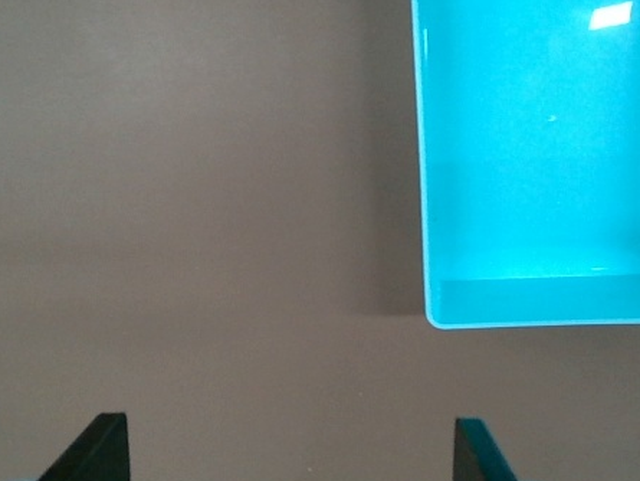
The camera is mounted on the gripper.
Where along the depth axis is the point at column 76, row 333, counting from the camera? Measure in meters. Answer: 0.626 m
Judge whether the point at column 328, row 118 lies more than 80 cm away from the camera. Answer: No
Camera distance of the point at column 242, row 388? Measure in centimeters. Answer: 61.1 cm
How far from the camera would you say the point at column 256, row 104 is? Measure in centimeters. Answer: 53.9 cm
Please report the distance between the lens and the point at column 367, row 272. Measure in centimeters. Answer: 56.0 cm
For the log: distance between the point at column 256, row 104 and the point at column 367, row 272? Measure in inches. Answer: 7.8 in
